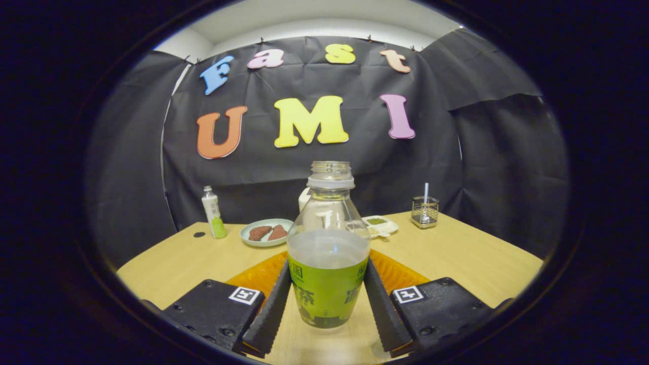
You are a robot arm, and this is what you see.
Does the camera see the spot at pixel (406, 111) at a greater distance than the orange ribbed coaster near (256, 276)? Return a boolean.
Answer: True
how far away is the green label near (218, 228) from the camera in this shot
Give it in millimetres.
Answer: 459 mm
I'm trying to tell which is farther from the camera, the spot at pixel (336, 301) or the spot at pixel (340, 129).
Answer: The spot at pixel (340, 129)
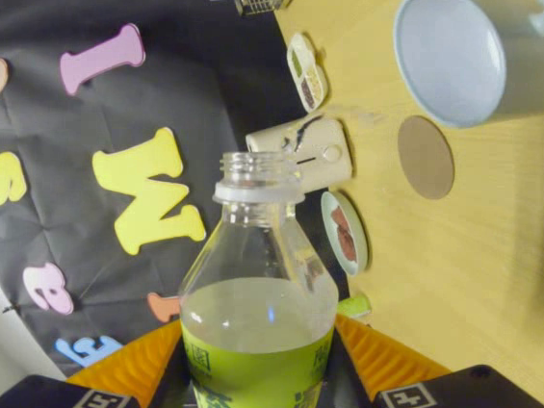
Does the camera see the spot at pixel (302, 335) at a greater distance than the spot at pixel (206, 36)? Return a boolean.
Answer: False
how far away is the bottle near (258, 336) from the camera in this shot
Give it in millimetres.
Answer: 88 mm
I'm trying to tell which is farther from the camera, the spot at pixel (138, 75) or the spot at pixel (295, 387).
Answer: The spot at pixel (138, 75)
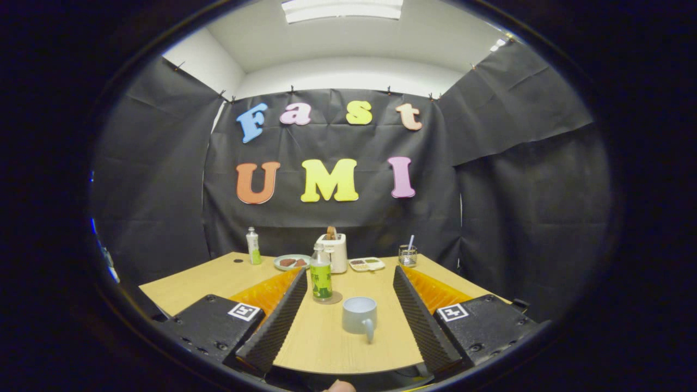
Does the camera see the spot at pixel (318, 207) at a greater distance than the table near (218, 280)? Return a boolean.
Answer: True
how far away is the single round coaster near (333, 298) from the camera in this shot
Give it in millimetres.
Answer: 449 mm
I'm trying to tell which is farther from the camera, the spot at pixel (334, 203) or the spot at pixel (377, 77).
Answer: The spot at pixel (377, 77)
